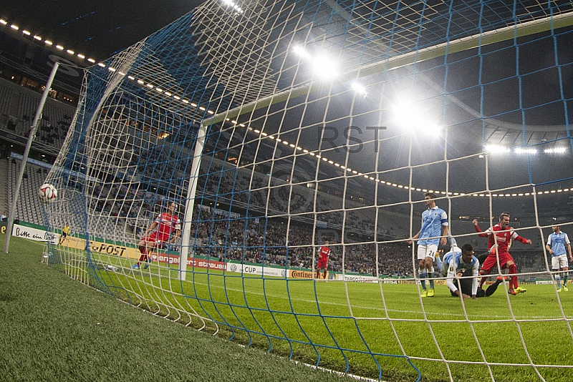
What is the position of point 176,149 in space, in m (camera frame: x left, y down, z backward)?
(1.43, -0.54, -4.77)

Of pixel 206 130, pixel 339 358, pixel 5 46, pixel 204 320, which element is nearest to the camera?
pixel 339 358

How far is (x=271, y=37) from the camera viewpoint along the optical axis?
3.70 m

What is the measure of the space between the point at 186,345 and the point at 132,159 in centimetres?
346

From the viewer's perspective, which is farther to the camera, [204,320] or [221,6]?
[221,6]

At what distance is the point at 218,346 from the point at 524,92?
53.3ft

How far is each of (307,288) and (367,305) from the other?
11.0ft

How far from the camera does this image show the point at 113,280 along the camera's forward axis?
485 cm

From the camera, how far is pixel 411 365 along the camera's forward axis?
181 centimetres

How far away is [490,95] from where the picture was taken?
15531 millimetres

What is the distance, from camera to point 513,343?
7.87 feet

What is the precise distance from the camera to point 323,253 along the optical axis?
11.0 m

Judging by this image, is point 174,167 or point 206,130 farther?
point 206,130

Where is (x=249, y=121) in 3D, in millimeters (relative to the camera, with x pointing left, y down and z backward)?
(293, -549, -2908)

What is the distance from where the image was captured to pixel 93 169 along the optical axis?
4.81m

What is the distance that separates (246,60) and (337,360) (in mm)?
2923

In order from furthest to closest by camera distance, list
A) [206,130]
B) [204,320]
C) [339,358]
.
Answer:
[206,130] → [204,320] → [339,358]

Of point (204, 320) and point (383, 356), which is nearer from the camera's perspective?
point (383, 356)

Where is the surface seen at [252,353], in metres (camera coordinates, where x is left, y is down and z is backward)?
(0.19, 0.91, -2.05)

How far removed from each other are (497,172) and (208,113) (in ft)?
73.2

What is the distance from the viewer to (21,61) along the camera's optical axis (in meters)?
22.3

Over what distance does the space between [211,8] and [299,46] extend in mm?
1463

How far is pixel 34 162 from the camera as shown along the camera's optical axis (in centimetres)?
2133
